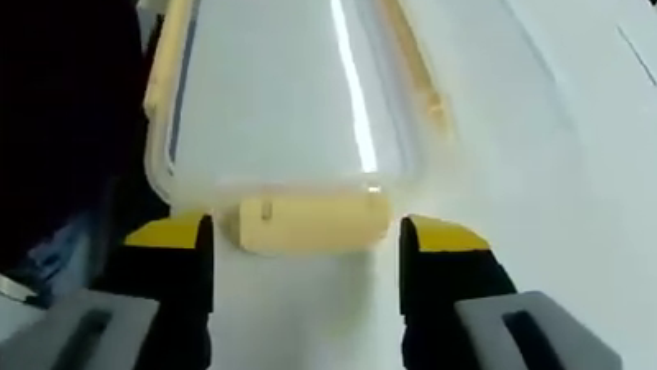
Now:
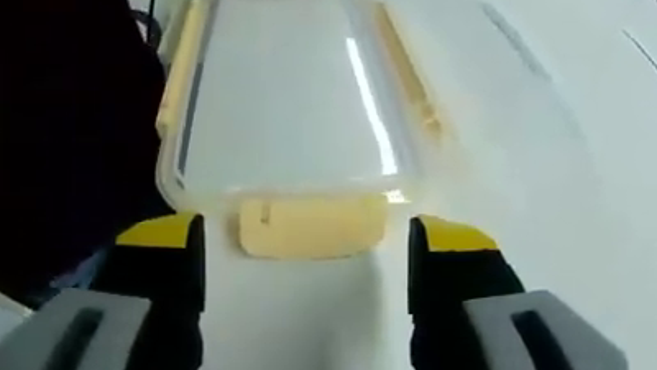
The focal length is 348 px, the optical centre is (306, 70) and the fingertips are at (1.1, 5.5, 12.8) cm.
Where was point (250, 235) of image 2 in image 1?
[249, 232]
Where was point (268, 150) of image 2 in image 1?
[264, 135]
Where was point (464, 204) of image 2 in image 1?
[458, 202]
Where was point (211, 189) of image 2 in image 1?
[202, 179]
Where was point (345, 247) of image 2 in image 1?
[344, 245]
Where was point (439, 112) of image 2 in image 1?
[444, 101]
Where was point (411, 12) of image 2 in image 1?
out of view
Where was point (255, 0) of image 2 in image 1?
out of view
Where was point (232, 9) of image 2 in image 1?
out of view
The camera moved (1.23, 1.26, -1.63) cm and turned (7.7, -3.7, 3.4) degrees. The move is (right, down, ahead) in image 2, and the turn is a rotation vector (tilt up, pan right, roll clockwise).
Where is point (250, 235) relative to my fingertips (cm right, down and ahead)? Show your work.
Match in image 1: (249, 232)
Lens distortion: large, but it mostly cancels out here
With the camera's turn undone = (249, 232) rotated by (-7.7, 3.7, -3.4) degrees = (280, 294)
Disparity in y = 294 − 235 = 59 px
Pixels from centre = 294 − 70 = 224 px
Depth = (focal length × move down − pixels from centre × move ahead) / disparity = (348 × 1.26 − 224 × (-1.63)) / 59 = (438.48 − (-365.12)) / 59 = 803.6 / 59 = 13.6 cm
Right of the camera ≈ -2.4 cm
Down from the camera ≈ 7.1 cm
From the fingertips = (right, down, depth) − fingertips = (-2.4, 7.1, 13.6) − (1.1, 5.5, 12.8) = (-3.5, 1.6, 0.8) cm
Between the fingers? maybe
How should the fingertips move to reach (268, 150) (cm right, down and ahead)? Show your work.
Match in image 1: (264, 135)
Lens distortion: small
With the camera's turn undone = (264, 135) rotated by (-7.7, 3.7, -3.4) degrees = (291, 186)
Disparity in y = 186 − 150 = 36 px
Pixels from centre = 186 − 70 = 116 px
Depth = (focal length × move down − pixels from centre × move ahead) / disparity = (348 × 1.26 − 116 × (-1.63)) / 36 = (438.48 − (-189.08)) / 36 = 627.56 / 36 = 17.4 cm
Right of the camera = (x − centre x) × depth / focal length = (268 − 306) × 17.4 / 348 = -1.9 cm
Down from the camera = (y − centre y) × depth / focal length = (150 − 70) × 17.4 / 348 = 4.0 cm
From the fingertips = (right, down, depth) − fingertips = (-1.9, 4.0, 17.4) − (1.1, 5.5, 12.8) = (-3.0, -1.5, 4.6) cm
Between the fingers? no
